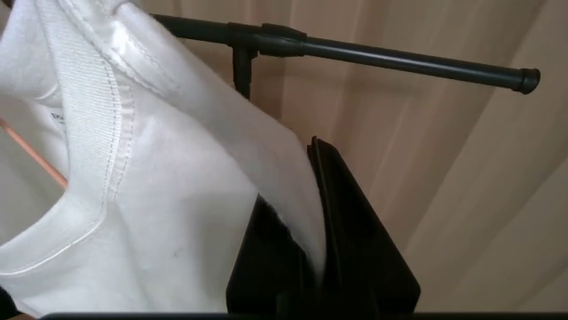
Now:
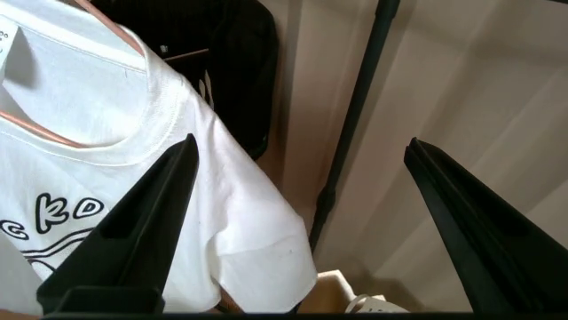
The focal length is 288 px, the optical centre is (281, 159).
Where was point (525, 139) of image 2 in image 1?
[405, 151]
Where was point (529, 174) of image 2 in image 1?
[417, 178]
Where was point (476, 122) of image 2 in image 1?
[365, 144]
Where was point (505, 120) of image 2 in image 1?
[386, 138]
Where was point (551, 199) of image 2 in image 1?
[439, 195]
